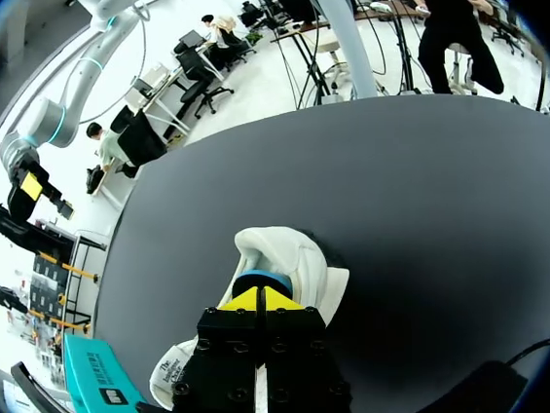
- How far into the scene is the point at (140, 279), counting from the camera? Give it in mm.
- Its depth is about 400 millimeters.
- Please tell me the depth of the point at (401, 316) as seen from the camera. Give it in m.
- I'd estimate 0.158 meters.
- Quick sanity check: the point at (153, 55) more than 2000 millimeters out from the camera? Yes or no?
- yes
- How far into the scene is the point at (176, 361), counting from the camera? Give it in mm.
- Looks like 95 millimeters.
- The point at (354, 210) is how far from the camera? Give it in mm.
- The camera is 239 millimeters from the point at (354, 210).
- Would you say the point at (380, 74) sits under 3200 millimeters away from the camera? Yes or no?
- yes
